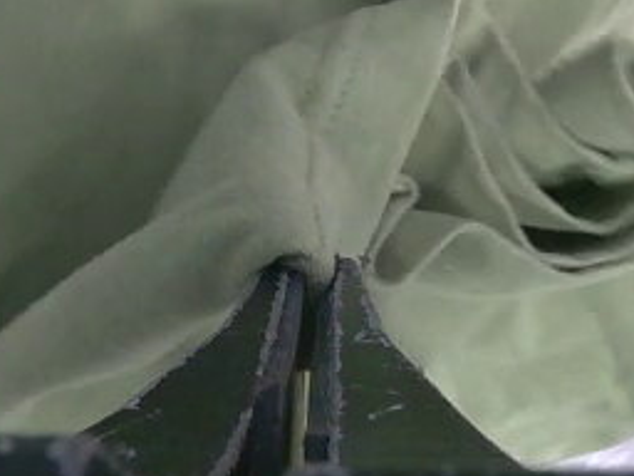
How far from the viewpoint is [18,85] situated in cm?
20.7

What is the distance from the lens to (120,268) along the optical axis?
0.604ft

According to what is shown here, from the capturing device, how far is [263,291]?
0.126 meters

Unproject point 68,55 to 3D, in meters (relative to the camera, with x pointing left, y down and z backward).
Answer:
(0.054, -0.039, -0.209)

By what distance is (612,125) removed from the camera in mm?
228

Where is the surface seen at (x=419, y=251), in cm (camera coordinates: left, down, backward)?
(-2.4, 0.3, -22.6)

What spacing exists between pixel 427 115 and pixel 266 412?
0.481 ft

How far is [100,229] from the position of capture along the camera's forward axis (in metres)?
0.235

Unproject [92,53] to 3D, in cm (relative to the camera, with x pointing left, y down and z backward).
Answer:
(4.9, -4.0, -21.2)

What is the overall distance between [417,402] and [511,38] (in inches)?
7.66

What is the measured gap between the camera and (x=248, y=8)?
227mm

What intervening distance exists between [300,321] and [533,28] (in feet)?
0.585

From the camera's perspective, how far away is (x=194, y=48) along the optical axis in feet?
0.737

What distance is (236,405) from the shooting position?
89 millimetres

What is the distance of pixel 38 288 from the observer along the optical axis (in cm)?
23.2
